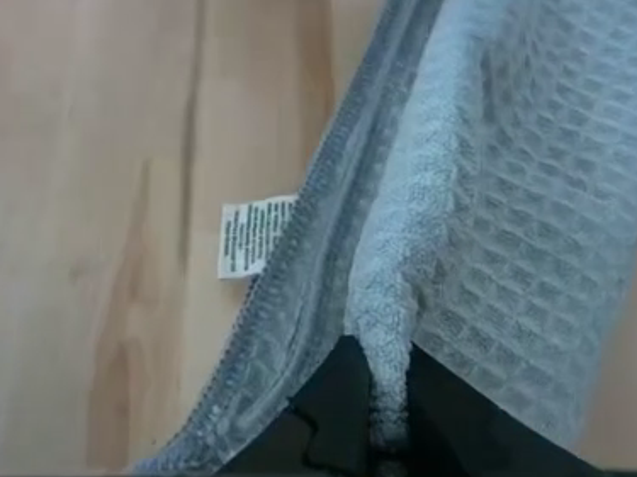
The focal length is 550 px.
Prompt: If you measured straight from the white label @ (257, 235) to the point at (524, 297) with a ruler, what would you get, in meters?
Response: 0.073

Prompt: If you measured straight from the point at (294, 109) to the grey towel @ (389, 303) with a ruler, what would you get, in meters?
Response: 0.096

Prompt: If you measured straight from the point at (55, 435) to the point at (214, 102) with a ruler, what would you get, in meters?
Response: 0.107

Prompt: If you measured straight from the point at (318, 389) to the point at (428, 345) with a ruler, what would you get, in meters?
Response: 0.046

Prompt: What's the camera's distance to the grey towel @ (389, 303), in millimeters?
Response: 100

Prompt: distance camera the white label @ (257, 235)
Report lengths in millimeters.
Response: 157

